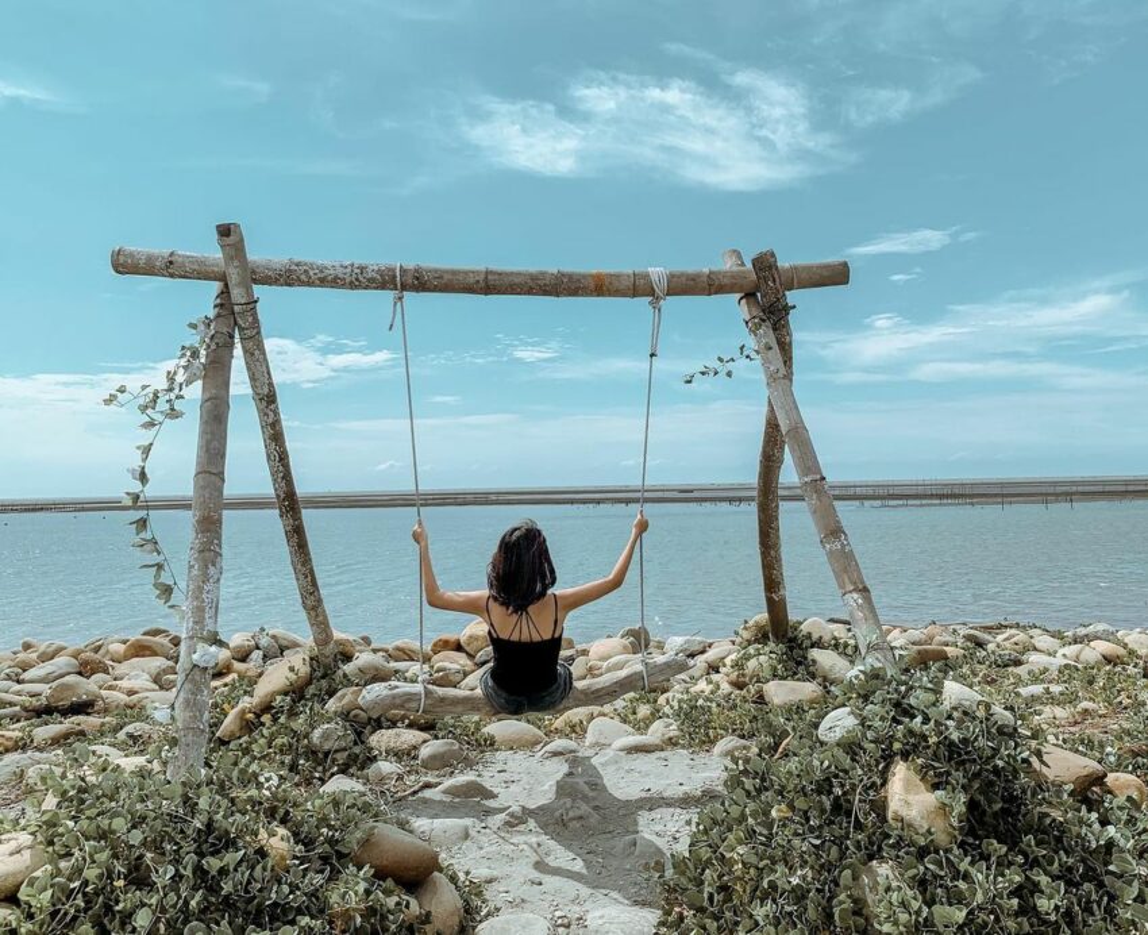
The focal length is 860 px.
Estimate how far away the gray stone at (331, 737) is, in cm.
584.4
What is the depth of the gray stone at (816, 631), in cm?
814.8
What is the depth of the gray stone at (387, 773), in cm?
565.6
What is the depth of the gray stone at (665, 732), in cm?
632.4
